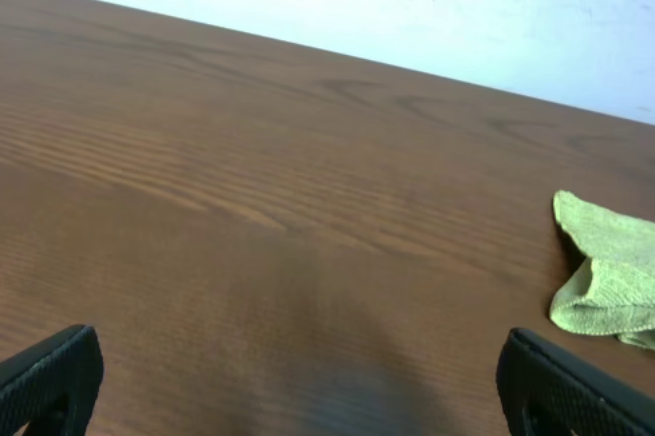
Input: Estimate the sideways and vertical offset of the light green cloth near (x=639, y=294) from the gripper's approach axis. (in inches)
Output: You'd move 10.4in to the right and 5.6in down.
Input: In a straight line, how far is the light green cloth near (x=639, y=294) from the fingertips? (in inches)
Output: I'd put it at 14.1in.
